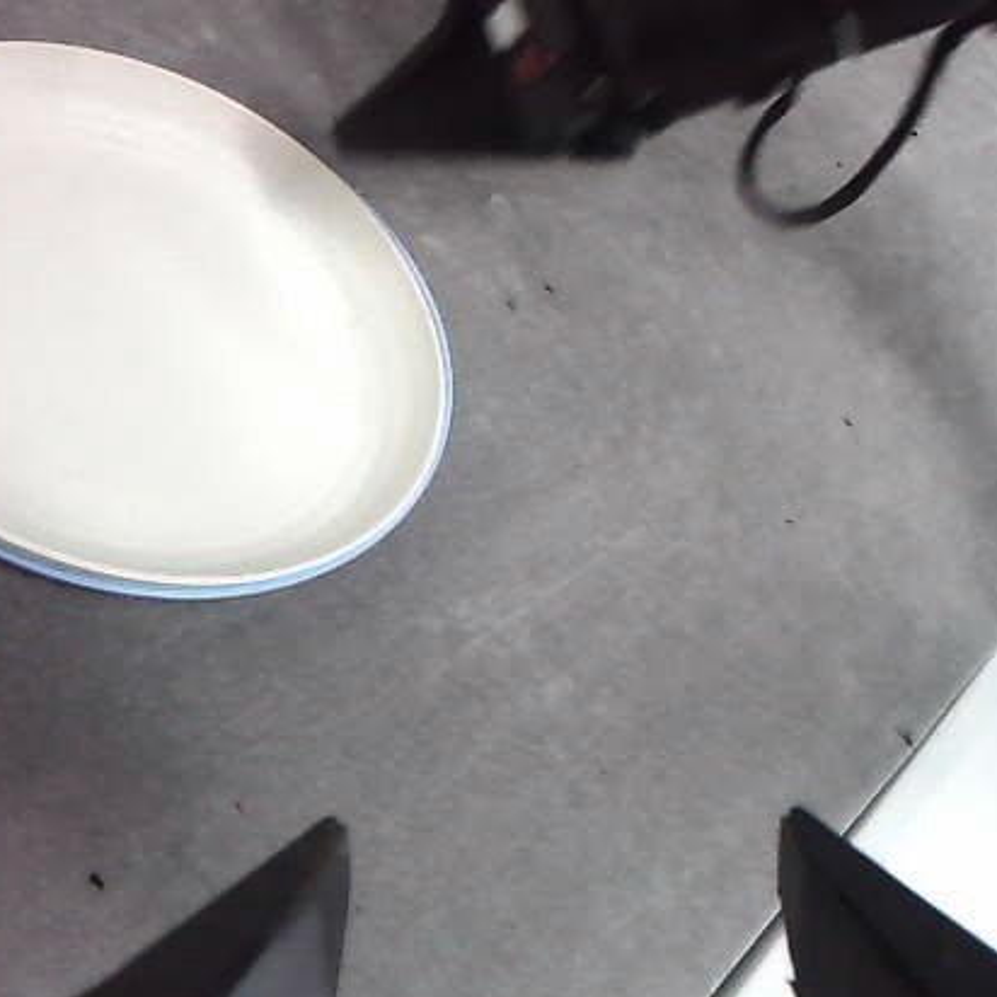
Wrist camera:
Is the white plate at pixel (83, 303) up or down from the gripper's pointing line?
Go up.
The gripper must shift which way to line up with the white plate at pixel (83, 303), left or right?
Should be left.
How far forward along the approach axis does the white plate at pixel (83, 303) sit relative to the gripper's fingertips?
Around 27.4 centimeters to go.
